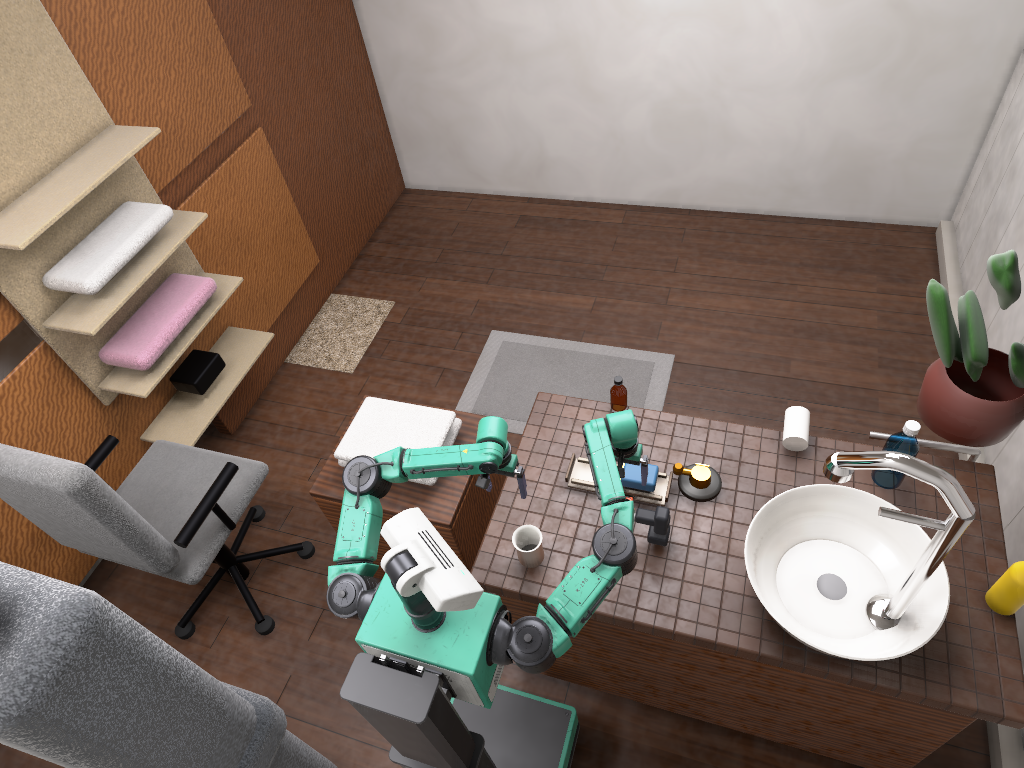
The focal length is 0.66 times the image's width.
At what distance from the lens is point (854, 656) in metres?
1.457

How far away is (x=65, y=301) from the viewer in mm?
2344

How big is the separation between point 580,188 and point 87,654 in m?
3.606

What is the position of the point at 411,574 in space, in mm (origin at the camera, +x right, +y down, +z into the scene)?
(-169, 320, 1145)

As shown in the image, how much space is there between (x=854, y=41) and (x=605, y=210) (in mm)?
1520

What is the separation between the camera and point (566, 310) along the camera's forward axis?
3.613 m

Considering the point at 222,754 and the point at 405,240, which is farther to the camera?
the point at 405,240

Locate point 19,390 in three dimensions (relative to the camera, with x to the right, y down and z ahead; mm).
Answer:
(-1640, 22, 2269)

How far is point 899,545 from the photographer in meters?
1.674

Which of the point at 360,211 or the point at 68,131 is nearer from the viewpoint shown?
the point at 68,131

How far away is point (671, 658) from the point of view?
75.10 inches

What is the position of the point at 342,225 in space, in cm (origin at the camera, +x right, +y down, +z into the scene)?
(-98.4, -92.0, 395.5)

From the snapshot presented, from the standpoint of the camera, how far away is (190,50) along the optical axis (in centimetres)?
271.8

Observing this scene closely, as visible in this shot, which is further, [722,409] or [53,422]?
[722,409]

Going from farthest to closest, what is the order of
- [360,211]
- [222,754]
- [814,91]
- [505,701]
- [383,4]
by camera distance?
[360,211], [383,4], [814,91], [505,701], [222,754]

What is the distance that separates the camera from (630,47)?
344.7cm

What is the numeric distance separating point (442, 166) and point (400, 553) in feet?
11.879

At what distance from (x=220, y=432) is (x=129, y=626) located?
2176mm

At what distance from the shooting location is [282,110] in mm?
3318

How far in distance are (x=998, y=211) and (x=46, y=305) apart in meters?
3.735

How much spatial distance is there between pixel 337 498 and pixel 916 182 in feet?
10.726

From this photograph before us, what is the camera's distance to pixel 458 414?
2420 mm

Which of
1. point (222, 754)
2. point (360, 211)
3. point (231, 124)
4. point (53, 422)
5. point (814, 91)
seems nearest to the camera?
point (222, 754)
